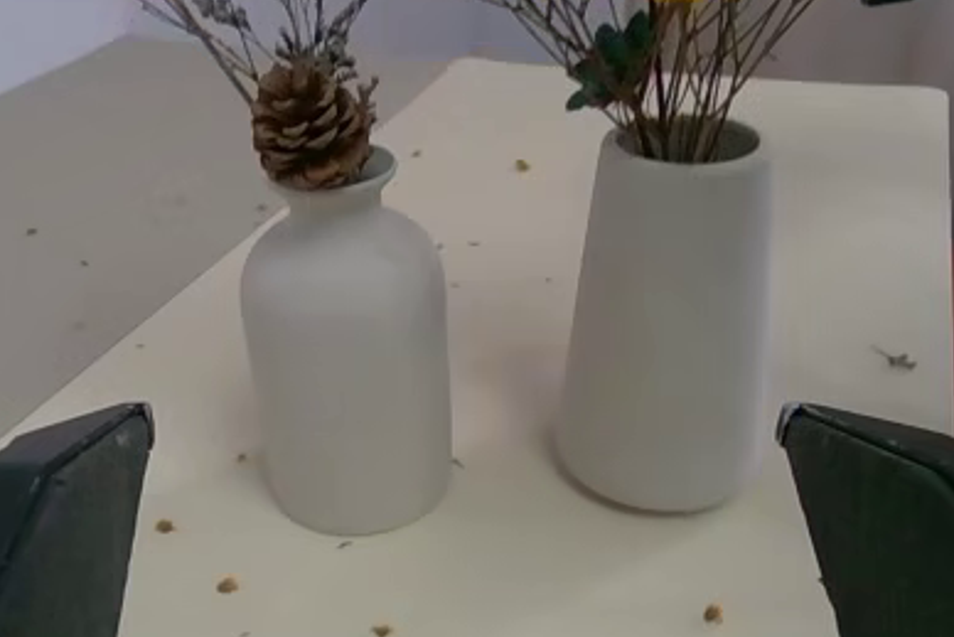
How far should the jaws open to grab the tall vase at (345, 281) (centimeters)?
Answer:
7.3 centimeters.
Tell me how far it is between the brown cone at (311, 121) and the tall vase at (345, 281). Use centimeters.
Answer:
5.5 centimeters.
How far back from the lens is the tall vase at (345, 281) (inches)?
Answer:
12.9 inches.
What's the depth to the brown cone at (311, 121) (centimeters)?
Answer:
30.3 centimeters.
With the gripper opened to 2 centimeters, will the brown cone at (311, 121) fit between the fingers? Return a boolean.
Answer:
False
